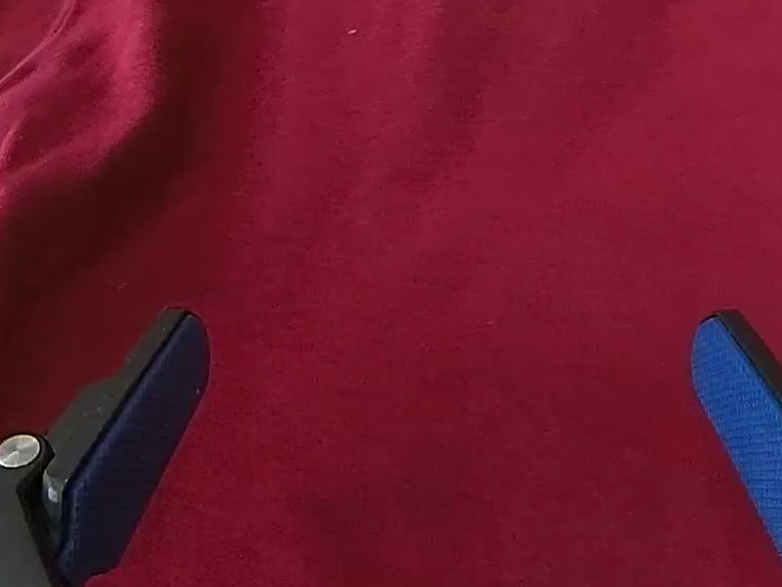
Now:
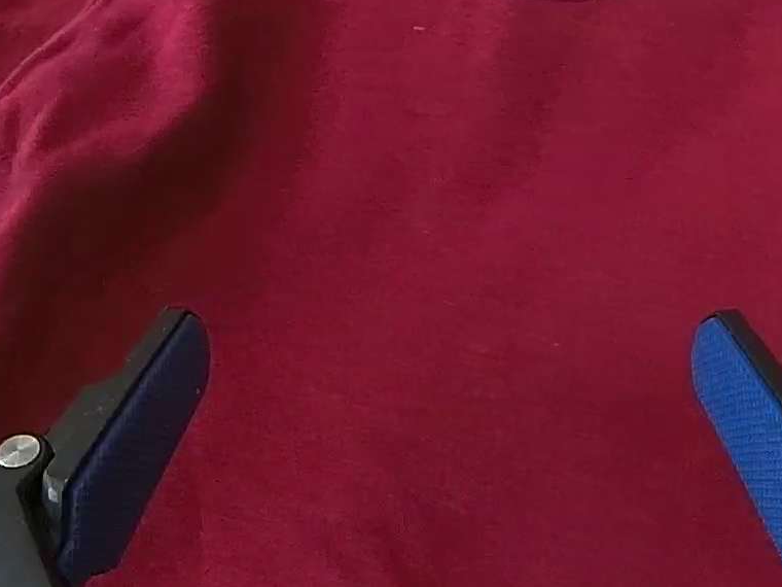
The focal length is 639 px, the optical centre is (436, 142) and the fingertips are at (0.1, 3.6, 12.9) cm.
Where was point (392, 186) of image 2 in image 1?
[334, 185]
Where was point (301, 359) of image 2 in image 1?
[260, 355]
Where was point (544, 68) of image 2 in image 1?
[472, 61]
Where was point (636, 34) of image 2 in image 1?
[560, 21]
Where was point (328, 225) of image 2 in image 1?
[277, 225]
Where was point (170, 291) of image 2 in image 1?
[133, 296]
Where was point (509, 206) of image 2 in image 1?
[444, 198]
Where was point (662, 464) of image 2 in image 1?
[613, 447]
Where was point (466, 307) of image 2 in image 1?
[410, 298]
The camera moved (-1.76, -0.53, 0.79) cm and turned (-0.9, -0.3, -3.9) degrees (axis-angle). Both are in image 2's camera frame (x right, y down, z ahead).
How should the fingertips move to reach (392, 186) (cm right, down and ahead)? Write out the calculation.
Match in image 1: (334, 185)
Lens distortion: small
With the camera's turn undone = (334, 185) rotated by (0.9, 0.3, 3.9) degrees = (335, 168)
Shift in x = 335 − 392 = -57 px
Pixels from centre = 335 − 436 = -101 px
Depth = (focal length × move right − pixels from centre × move ahead) ÷ shift = (639 × (-1.76) − (-101) × 0.79) ÷ (-57) = (-1124.64 − (-79.79)) ÷ (-57) = -1044.85 ÷ (-57) = 18.3 cm
Right of the camera = (x − centre x) × depth ÷ focal length = (392 − 436) × 18.3 ÷ 639 = -1.3 cm
Down from the camera = (y − centre y) × depth ÷ focal length = (186 − 142) × 18.3 ÷ 639 = 1.3 cm
Offset = (right, down, depth) − fingertips = (-1.3, 1.3, 18.3) − (0.1, 3.6, 12.9) = (-1.4, -2.3, 5.4) cm
Between the fingers? no
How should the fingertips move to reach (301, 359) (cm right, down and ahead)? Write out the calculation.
Match in image 1: (260, 355)
Lens distortion: too large to triangulate
Depth by eye ≈ 15.4 cm
Right of the camera ≈ -3.4 cm
Down from the camera ≈ 5.6 cm
Offset = (right, down, depth) − fingertips = (-3.4, 5.6, 15.4) − (0.1, 3.6, 12.9) = (-3.5, 2.0, 2.5) cm
Between the fingers? no
